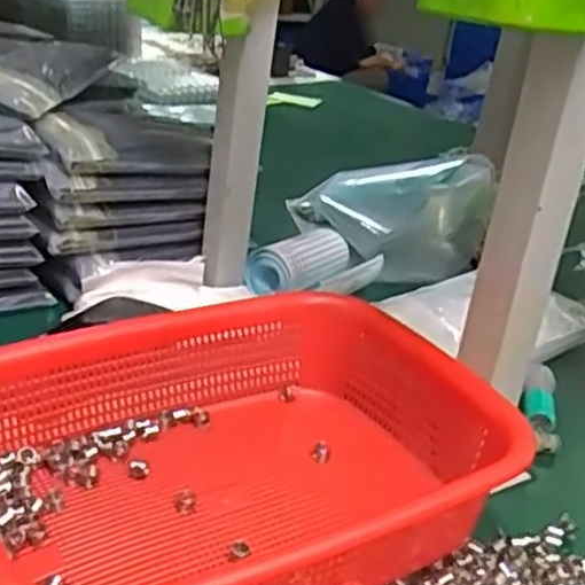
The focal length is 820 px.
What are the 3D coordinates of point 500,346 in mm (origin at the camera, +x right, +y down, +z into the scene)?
(118, 31, 479)

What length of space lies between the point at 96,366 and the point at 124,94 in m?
0.398

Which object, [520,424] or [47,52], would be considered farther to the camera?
[47,52]

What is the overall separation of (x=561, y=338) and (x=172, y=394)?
1.129 ft

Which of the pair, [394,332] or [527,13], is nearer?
[527,13]

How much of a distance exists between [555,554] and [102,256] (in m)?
0.416

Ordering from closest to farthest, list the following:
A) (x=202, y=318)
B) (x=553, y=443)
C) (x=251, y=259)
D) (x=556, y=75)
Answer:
(x=556, y=75), (x=202, y=318), (x=553, y=443), (x=251, y=259)

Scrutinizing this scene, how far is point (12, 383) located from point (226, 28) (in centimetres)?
30.2

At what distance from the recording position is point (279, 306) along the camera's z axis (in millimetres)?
550

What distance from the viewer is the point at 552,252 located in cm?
45.7

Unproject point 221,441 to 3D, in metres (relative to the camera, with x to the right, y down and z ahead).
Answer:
(-0.044, 0.092, 0.512)

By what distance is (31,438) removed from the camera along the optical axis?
474 millimetres

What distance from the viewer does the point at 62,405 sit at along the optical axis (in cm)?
48.4

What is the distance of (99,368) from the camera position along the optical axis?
1.616 ft

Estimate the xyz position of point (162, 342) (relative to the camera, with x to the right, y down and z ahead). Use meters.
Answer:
(-0.082, 0.031, 0.513)

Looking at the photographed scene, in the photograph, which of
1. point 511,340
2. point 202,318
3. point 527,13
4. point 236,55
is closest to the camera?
point 527,13

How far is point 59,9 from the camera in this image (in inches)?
72.47

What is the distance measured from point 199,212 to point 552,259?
363 millimetres

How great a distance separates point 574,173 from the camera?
0.441 meters

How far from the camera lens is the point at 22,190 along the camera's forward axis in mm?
643

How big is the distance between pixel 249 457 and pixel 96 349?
0.371 feet

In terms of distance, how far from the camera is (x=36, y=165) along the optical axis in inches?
25.46

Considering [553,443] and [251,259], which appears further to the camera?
[251,259]
